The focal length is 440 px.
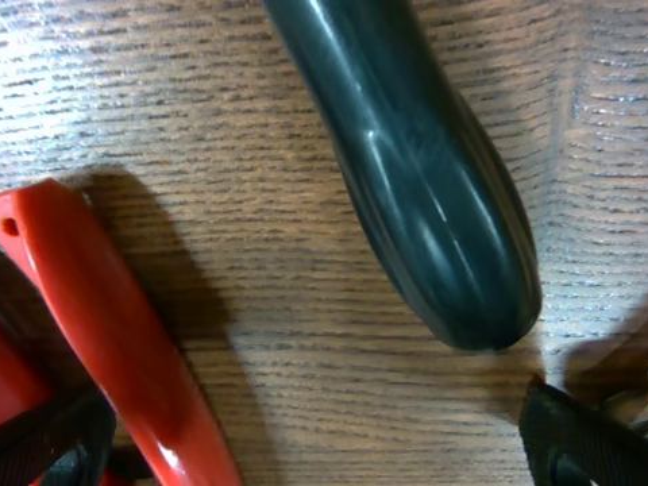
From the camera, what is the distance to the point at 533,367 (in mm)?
94

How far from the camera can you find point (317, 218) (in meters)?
0.08

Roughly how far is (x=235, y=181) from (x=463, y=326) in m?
0.05

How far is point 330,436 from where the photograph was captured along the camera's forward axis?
10.4 centimetres

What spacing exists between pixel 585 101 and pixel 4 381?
0.12 m

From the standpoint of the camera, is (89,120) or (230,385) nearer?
(89,120)

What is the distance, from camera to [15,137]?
78mm

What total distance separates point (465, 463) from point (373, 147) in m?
0.08

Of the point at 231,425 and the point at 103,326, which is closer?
the point at 103,326

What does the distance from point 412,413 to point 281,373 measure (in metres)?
0.03

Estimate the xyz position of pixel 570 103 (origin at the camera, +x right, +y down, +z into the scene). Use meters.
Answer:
(0.041, -0.023, 0.073)

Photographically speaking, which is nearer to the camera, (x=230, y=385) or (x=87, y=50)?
(x=87, y=50)

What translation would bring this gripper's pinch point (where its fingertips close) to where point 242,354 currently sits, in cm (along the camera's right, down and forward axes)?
(-1.6, -1.0, 0.0)

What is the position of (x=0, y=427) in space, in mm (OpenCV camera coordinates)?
(-51, 29, 68)

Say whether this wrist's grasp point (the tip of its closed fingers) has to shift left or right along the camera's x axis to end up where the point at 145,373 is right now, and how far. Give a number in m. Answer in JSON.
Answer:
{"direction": "left", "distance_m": 0.031}

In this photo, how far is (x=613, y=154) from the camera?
2.99 inches

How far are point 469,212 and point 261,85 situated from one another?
0.04 m

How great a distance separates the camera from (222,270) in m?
0.09

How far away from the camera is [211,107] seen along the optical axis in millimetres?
75

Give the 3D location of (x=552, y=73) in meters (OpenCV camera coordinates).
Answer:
(0.037, -0.028, 0.071)

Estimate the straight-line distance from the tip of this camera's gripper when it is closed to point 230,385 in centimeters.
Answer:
2.0

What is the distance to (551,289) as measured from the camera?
0.283ft

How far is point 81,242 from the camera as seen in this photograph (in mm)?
73
